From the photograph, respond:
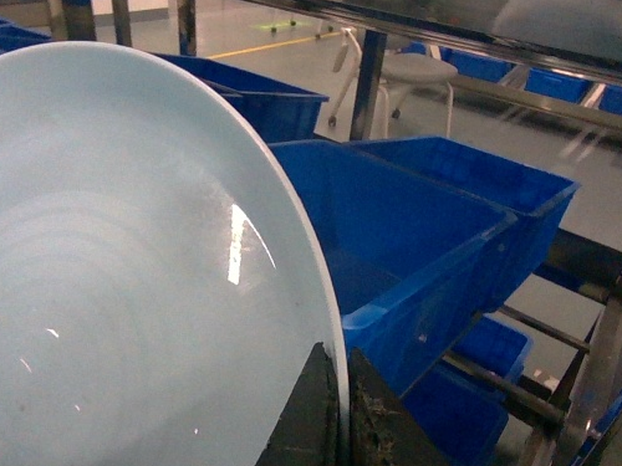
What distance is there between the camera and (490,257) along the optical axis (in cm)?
62.5

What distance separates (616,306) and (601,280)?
0.10 metres

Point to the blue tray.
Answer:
(368,236)

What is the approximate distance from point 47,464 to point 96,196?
7.0 centimetres

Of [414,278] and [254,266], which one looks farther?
[414,278]

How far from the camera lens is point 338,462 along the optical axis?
3.48 inches

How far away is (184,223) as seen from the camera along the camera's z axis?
0.12 m

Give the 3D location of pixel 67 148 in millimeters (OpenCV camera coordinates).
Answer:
(-67, -23, 136)

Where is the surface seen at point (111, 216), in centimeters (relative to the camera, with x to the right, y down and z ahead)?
(-5.4, -0.4, 13.2)

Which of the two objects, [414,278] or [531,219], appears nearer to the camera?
[414,278]

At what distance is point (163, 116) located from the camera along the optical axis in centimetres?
12.3

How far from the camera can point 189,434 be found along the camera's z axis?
112 millimetres

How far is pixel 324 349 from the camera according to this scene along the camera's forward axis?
0.297 feet

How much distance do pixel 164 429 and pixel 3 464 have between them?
0.05 meters

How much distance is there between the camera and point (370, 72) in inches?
46.42

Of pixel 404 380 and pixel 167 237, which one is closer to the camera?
pixel 167 237

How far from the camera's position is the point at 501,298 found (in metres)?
0.79
